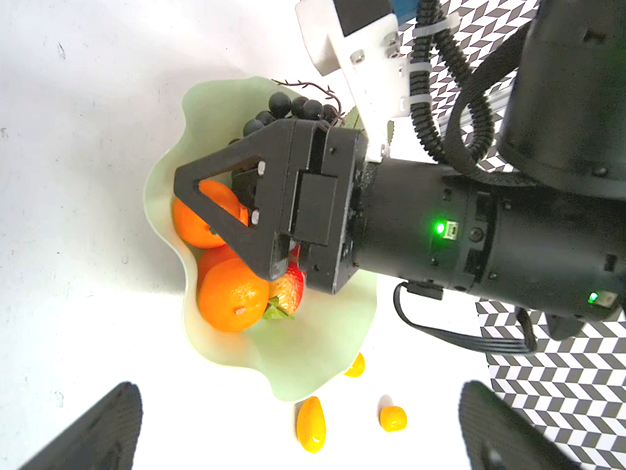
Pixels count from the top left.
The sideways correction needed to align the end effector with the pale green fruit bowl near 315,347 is 27 mm right.
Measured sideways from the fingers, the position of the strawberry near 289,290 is 6 mm right.
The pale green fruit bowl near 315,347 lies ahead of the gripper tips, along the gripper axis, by 122 mm.
